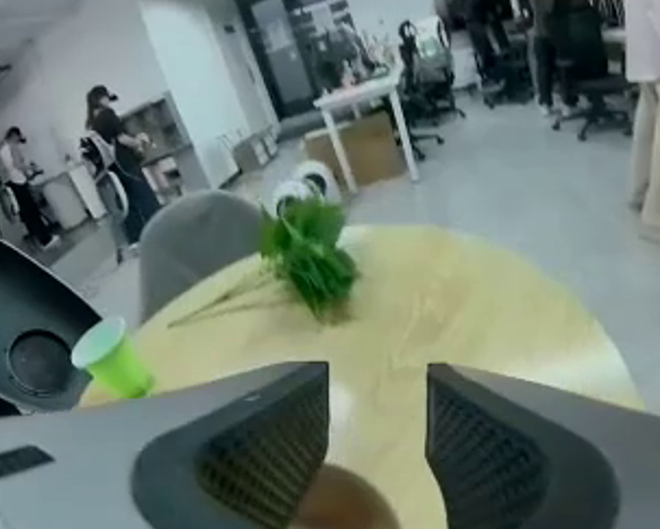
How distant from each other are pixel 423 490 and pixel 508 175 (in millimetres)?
2253

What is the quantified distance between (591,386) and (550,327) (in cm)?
6.8

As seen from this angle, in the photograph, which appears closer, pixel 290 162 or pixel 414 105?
pixel 414 105

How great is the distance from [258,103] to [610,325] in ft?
18.28

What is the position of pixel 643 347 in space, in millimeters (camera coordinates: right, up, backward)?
(1001, -325, -796)

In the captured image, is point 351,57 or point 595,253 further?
point 351,57

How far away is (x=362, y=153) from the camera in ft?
8.01

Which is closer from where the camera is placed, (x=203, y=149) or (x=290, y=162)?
(x=203, y=149)

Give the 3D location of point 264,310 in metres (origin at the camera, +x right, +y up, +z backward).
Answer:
(-0.085, -0.060, -0.434)

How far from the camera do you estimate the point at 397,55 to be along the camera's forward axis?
3.58 meters

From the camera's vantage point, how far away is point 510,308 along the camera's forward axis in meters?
0.29

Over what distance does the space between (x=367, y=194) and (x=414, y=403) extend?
229.7cm

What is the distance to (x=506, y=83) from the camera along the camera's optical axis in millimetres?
3463

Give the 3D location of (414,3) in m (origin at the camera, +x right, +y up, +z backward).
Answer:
(1.169, 3.846, -3.770)

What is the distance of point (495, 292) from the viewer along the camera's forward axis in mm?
315

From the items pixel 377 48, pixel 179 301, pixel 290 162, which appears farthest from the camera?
pixel 290 162

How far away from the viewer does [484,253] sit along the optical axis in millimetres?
368

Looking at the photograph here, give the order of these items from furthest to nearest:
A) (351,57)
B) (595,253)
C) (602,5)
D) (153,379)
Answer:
(351,57), (602,5), (595,253), (153,379)

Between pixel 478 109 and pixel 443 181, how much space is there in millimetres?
2062

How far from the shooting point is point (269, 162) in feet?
14.85

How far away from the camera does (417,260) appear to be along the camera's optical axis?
408 millimetres

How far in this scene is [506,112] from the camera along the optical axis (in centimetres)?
310.4

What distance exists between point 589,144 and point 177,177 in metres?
3.94
